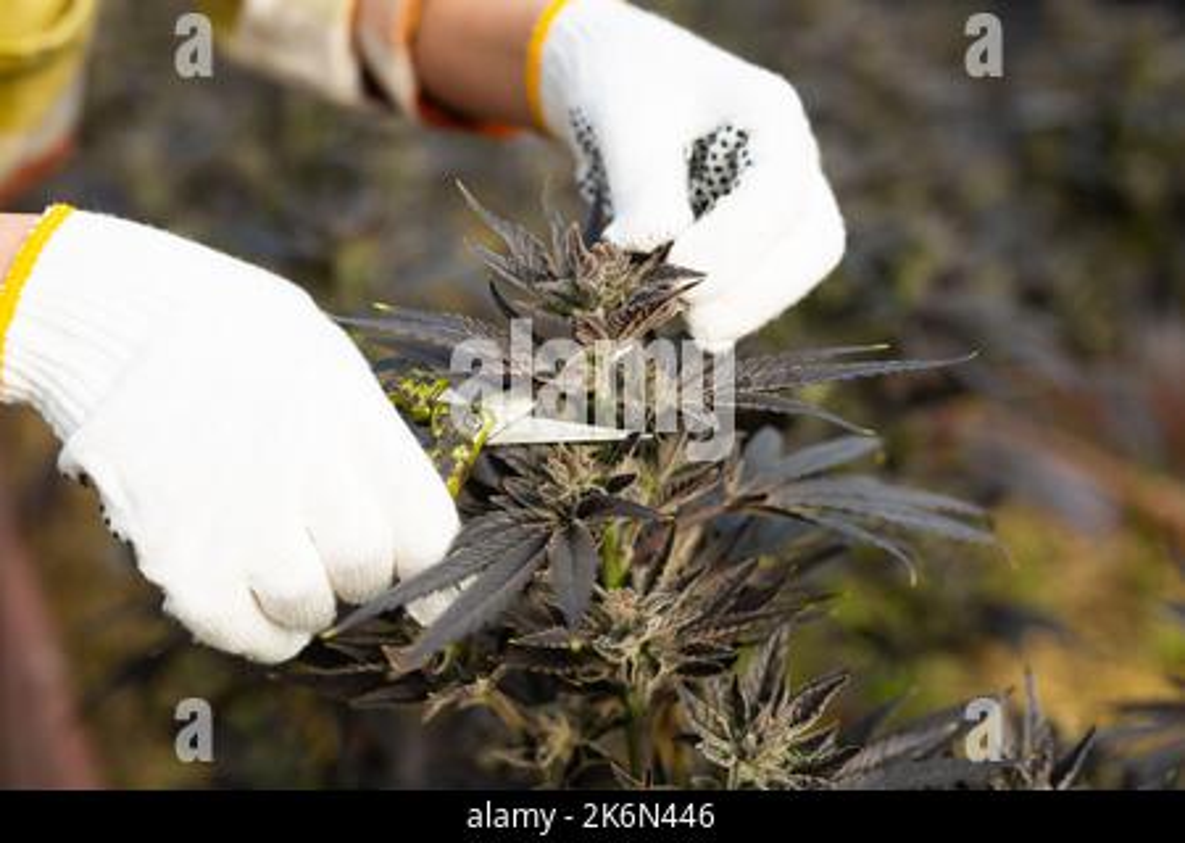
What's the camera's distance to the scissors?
804 mm
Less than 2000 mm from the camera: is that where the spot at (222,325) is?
Yes
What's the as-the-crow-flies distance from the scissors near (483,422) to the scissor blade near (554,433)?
29 mm
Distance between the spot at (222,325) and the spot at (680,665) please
204 mm
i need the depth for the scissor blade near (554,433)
791 mm
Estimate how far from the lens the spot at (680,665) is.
811 mm
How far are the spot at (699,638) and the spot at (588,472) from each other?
74 mm
